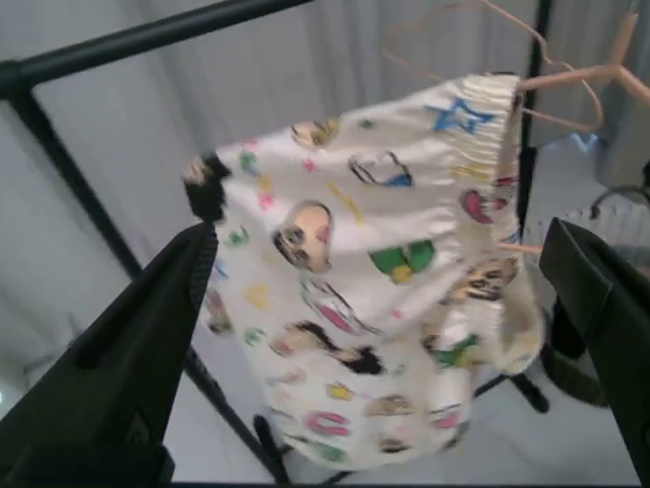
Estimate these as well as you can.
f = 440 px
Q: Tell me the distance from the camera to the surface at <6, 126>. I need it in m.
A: 1.1
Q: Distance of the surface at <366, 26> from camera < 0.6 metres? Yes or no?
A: no
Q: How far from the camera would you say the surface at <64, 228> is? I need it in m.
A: 1.4
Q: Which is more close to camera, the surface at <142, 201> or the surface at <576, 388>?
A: surface at <576, 388>
